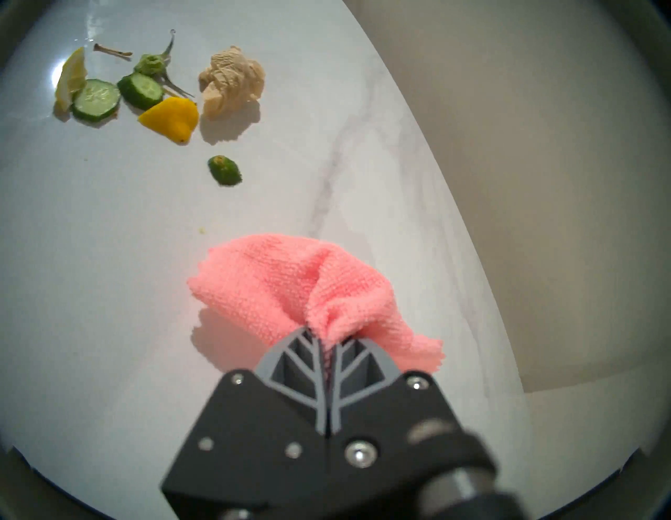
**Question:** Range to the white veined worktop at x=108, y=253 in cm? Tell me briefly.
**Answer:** Somewhere near 10.1cm.

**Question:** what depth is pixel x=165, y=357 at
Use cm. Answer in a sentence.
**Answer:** The depth is 10.7cm.

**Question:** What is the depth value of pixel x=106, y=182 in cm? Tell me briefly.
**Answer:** Roughly 10.7cm.

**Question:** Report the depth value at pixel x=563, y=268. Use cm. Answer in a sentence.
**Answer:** That's 72.5cm.

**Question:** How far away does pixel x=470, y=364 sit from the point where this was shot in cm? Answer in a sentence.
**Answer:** Its depth is about 39.3cm.

